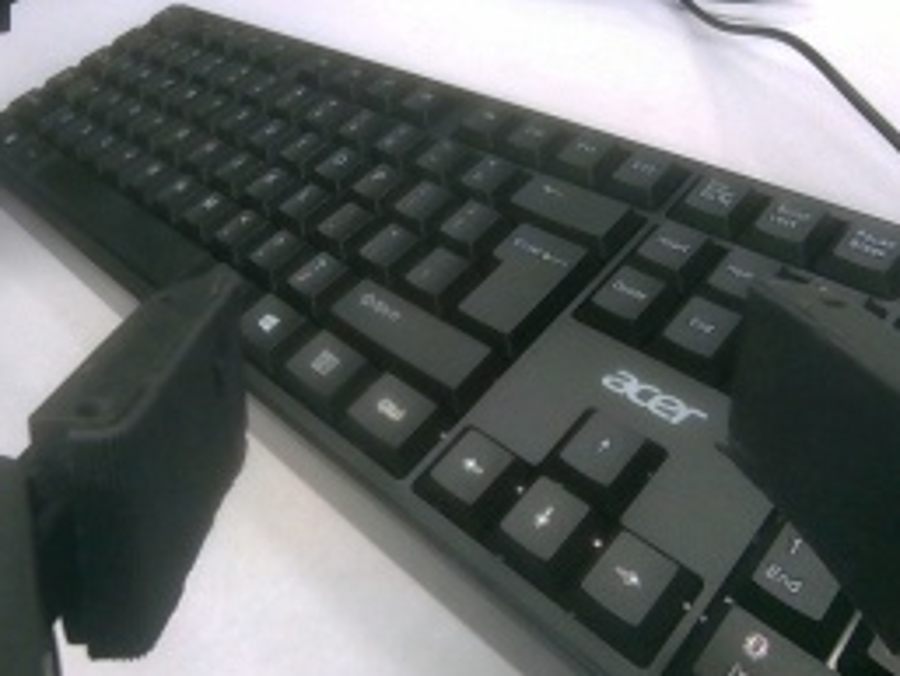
Query: What's the minimum gripper opening that fits around the Shift key near column 432, row 352? Use centimetres.
Result: 1.6
Query: camera to the keyboard near column 499, row 260 distance pls
Use centimetres.
Result: 20.0
